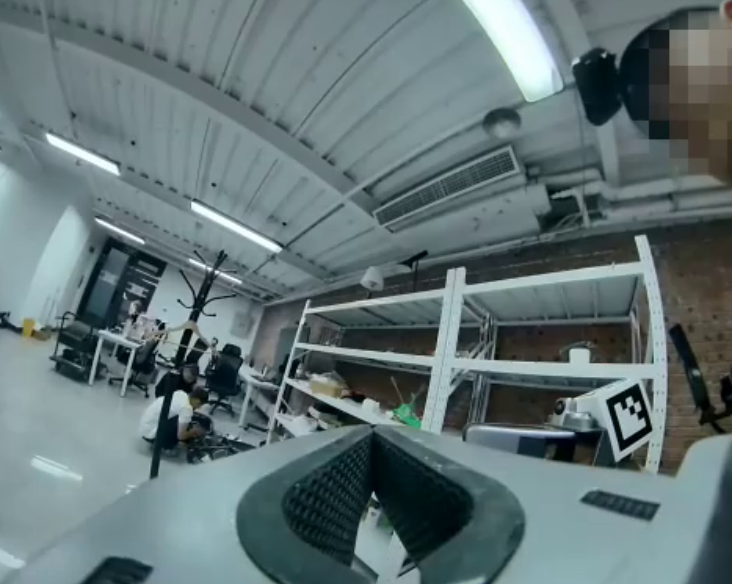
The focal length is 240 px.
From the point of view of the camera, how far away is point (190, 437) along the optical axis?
186.9 cm

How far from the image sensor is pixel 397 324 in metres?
2.469

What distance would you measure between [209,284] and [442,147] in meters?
1.849

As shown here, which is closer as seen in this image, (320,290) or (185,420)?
(185,420)

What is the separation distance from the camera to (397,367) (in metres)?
2.235

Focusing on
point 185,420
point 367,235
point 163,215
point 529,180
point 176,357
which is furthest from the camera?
point 163,215

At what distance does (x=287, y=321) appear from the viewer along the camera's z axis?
4.937 m

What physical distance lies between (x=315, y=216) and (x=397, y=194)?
1082mm

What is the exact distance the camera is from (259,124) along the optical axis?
1577mm

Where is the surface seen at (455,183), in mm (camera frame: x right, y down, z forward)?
(633, -781, 1581)

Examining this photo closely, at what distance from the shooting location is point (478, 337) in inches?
69.57

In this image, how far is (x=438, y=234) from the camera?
6.709 ft

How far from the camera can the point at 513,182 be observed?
4.574 feet

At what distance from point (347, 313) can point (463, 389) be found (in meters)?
1.347

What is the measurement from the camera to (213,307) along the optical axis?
5.515m

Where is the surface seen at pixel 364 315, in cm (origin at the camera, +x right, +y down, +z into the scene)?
(-1.6, 23.6, 237.5)

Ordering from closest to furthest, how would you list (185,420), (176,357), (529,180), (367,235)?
(176,357) < (529,180) < (185,420) < (367,235)

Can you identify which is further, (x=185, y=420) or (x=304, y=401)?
(x=304, y=401)

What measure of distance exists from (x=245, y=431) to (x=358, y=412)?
2549mm

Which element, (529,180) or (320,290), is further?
(320,290)

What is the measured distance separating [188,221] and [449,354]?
179.26 inches

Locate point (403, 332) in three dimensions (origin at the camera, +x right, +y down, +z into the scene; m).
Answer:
(0.390, 0.419, 2.404)

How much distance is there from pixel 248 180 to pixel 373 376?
8.466 feet
